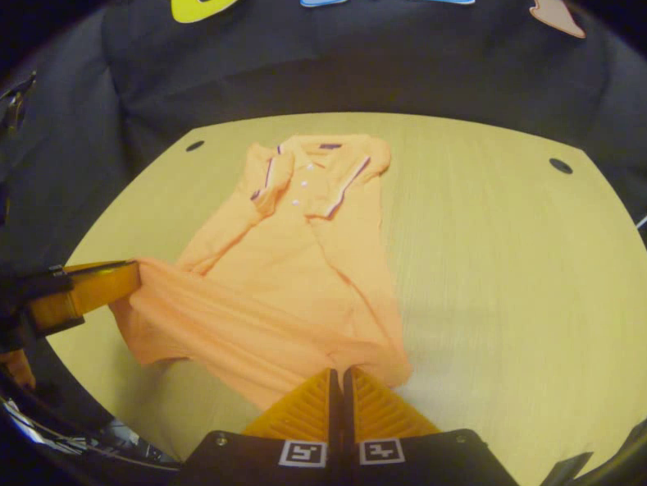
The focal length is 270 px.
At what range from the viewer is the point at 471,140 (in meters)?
0.418

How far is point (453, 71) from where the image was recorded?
1.261ft

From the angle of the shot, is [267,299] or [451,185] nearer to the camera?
[267,299]

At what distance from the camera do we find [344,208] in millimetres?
315

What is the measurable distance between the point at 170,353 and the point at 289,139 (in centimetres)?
44.6

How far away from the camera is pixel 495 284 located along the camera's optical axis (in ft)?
0.710

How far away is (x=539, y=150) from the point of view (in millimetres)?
377

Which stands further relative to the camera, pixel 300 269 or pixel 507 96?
pixel 507 96

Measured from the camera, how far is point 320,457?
0.174 ft

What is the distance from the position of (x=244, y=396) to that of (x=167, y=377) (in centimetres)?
9.8

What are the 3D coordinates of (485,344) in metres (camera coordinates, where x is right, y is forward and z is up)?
(0.140, 0.180, -0.098)

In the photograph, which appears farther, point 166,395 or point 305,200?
point 305,200

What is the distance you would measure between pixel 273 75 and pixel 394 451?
71.7 cm

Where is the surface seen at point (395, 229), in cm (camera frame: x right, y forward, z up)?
(8.1, 28.7, 1.8)

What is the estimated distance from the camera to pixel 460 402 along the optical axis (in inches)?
5.95

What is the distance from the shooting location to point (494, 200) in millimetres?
296

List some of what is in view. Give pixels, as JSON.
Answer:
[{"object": "hem", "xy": [198, 330]}]

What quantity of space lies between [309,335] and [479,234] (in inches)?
8.75
